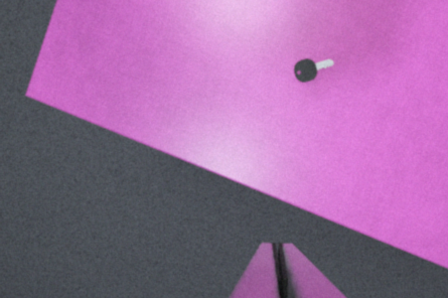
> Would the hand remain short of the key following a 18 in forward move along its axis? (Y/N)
N.
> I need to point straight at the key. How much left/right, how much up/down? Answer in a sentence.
Translate 1.9 in right and 3.9 in up.
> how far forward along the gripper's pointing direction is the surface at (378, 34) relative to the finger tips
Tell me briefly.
9.6 in ahead.
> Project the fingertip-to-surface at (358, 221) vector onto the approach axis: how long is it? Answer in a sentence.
The surface at (358, 221) is 9.7 in ahead.
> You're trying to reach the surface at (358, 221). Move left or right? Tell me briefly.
The surface at (358, 221)? right.
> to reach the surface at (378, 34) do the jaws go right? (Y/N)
Y.
